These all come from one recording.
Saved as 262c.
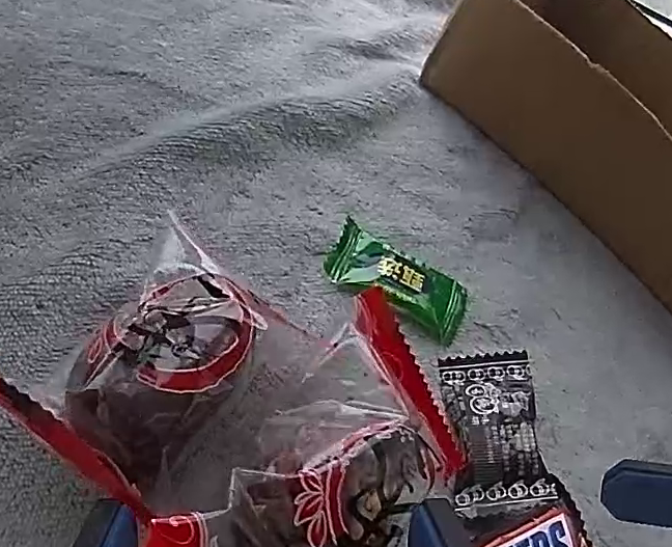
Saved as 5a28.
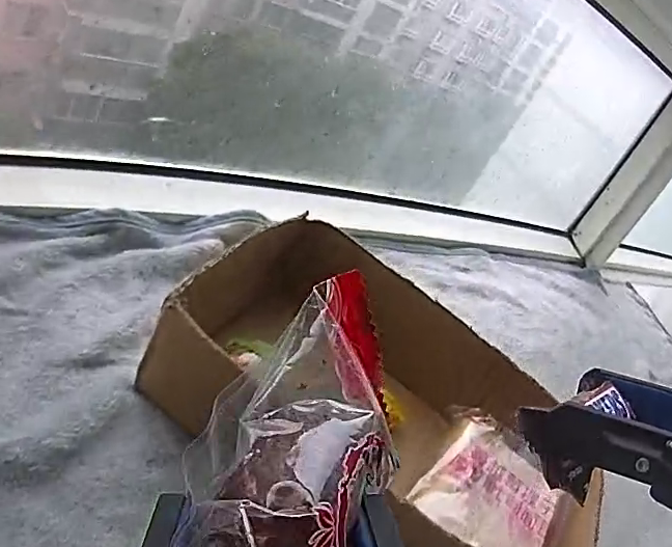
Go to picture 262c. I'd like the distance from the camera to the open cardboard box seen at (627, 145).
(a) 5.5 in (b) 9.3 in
b
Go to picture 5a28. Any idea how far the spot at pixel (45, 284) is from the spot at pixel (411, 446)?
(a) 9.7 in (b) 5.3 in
a
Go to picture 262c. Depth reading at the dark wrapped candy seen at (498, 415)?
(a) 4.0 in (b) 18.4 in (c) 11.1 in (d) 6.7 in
d
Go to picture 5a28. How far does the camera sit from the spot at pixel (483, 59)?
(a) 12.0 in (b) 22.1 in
b
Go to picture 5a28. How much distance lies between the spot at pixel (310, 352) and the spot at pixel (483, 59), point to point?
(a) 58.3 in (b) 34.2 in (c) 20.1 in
c
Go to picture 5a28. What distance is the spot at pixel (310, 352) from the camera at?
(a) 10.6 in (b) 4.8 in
b
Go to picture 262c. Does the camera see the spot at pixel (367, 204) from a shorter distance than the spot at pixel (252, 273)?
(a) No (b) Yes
a
